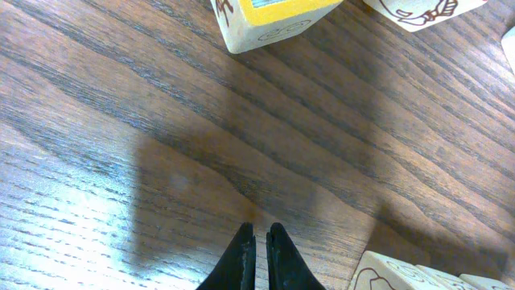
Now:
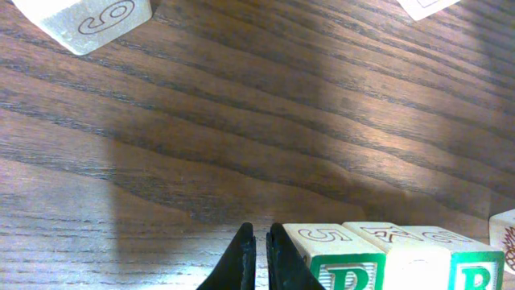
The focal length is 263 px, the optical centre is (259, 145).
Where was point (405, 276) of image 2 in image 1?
out of view
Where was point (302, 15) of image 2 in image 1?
[425, 62]
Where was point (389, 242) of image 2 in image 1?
out of view
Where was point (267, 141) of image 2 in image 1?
[366, 171]
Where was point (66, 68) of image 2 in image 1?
[216, 62]
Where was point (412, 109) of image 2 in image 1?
[496, 172]
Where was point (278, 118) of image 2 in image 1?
[381, 152]
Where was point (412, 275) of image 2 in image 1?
out of view
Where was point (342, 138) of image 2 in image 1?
[429, 184]
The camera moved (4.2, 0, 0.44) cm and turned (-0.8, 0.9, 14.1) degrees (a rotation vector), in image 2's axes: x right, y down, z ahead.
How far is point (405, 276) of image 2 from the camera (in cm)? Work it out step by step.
In image 1: out of view, so can't triangulate
Depth ~ 9.5 cm
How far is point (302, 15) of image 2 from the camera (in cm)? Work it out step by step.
In image 1: (425, 62)
Lens distortion: small
Corrected for the turn = (425, 62) rotated by (0.8, -0.9, -14.1) degrees = (395, 21)
Disparity in x = 395 - 302 = 93 px
Pixels from centre = 395 - 259 = 136 px
Depth = (focal length * move right - pixels from centre * move ahead) / disparity = (263 * 4.2 - 136 * 0.44) / 93 = (1104.6 - 59.84) / 93 = 1044.76 / 93 = 11.2 cm
